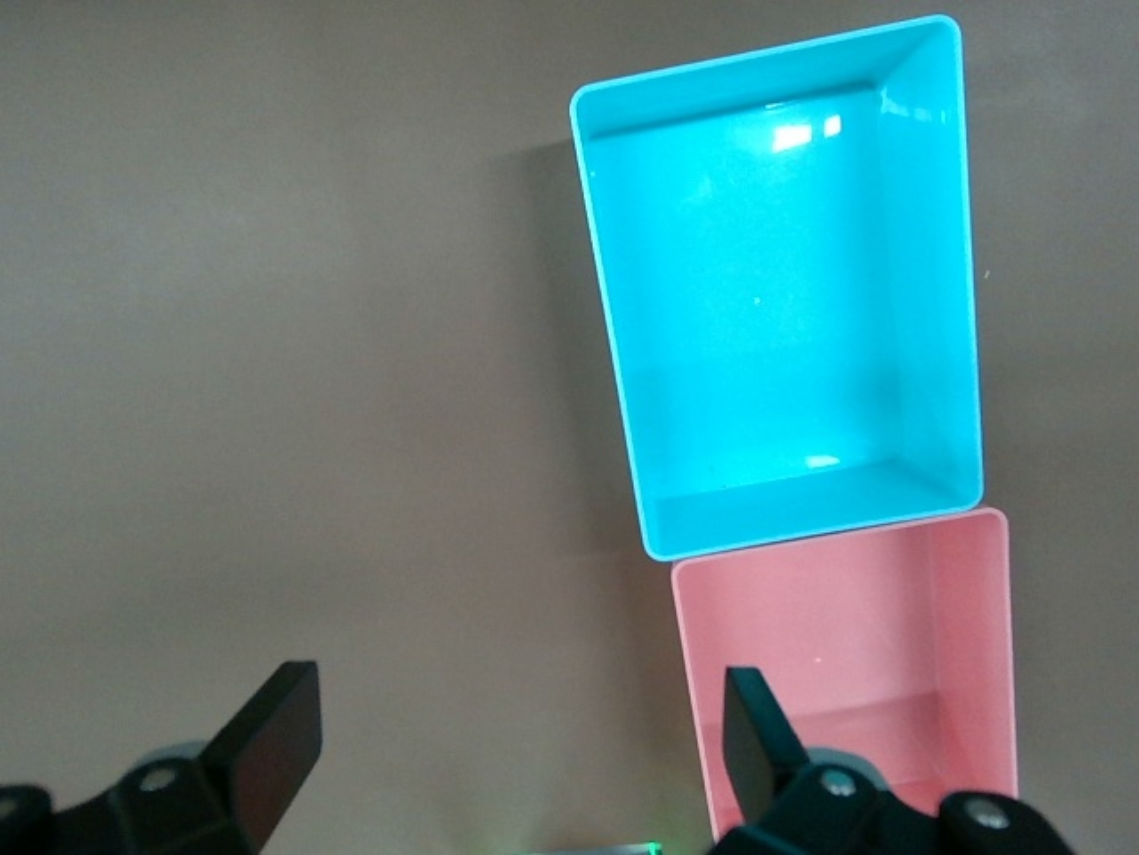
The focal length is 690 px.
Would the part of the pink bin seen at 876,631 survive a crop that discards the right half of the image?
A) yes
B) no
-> B) no
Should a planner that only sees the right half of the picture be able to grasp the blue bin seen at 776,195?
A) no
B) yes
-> B) yes
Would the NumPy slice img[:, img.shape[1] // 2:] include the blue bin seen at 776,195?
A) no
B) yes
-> B) yes
